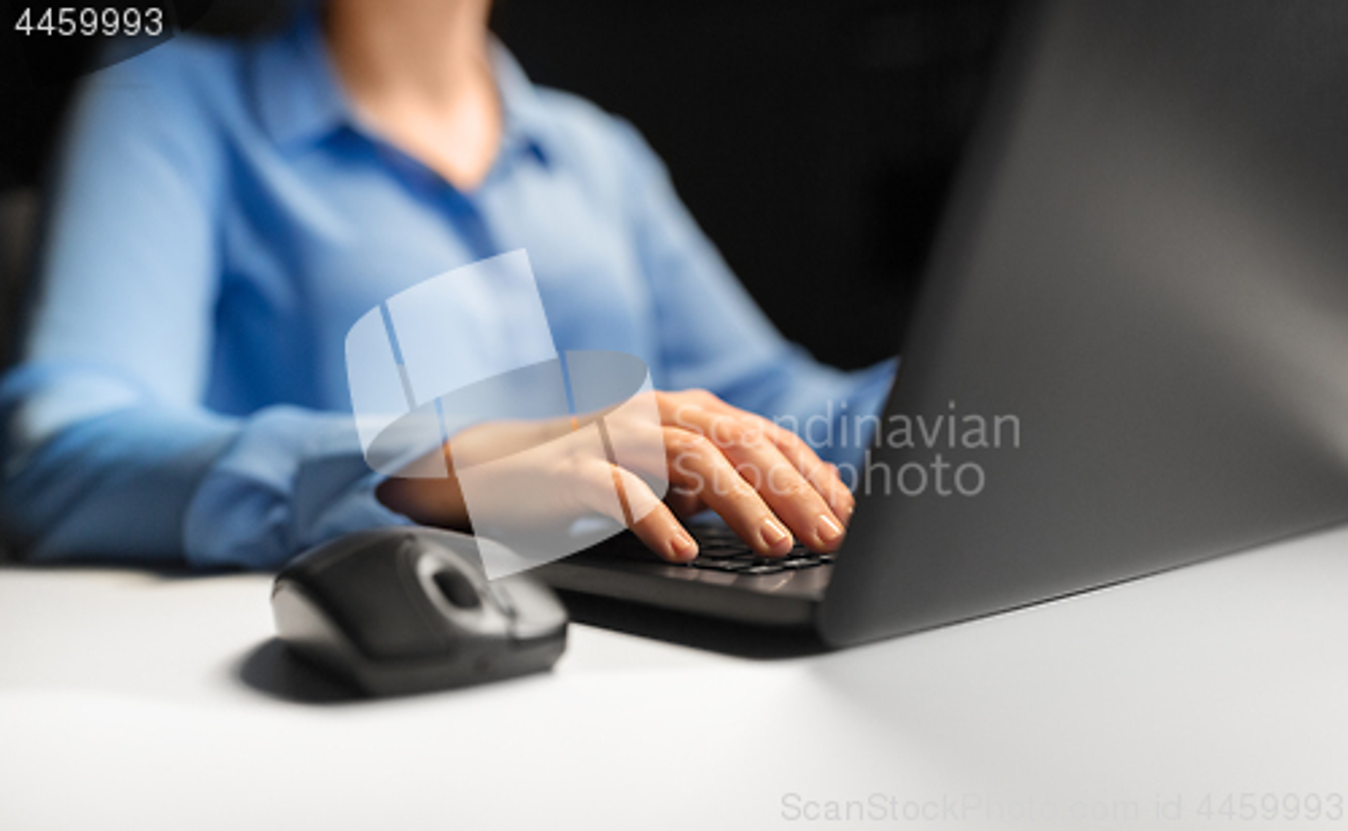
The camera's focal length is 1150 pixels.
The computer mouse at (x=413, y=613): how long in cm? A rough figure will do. 9
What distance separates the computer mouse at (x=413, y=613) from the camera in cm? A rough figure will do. 35
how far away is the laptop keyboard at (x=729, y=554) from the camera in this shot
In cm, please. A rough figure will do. 47
